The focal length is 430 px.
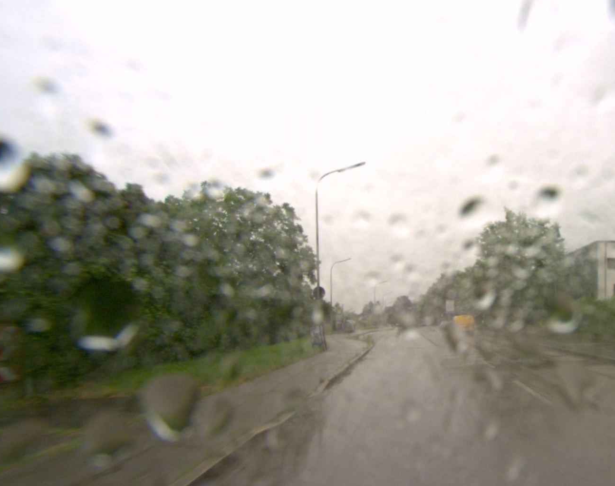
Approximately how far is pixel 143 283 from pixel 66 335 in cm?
307

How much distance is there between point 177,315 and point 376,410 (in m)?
8.78

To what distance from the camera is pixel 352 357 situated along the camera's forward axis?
682 inches

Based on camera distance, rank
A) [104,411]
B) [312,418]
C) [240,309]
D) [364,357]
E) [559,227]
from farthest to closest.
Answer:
1. [559,227]
2. [240,309]
3. [364,357]
4. [104,411]
5. [312,418]

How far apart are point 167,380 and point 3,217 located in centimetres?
472

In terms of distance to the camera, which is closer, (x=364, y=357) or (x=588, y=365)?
(x=588, y=365)

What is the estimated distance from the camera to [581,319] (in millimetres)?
25583

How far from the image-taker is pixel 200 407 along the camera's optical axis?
8.42 m

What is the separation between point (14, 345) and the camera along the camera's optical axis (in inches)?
365

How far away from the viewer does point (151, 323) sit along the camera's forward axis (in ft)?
41.3

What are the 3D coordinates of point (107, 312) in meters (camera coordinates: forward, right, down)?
(10.95, -4.24, 1.66)

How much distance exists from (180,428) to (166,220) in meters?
9.74

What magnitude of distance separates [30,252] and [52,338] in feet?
5.35

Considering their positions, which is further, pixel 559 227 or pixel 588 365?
pixel 559 227

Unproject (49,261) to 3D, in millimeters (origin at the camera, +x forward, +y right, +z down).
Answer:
(9780, -4671, 490)

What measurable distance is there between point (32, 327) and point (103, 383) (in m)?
2.35

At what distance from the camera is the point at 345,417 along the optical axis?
7292mm

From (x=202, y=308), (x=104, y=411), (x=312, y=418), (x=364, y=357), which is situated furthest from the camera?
(x=364, y=357)

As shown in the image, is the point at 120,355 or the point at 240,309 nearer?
the point at 120,355

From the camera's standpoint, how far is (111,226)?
35.7 feet

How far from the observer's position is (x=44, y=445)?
20.4ft

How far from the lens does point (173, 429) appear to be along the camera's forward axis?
22.1ft

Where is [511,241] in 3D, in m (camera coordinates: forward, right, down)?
(49.79, 25.03, -0.59)
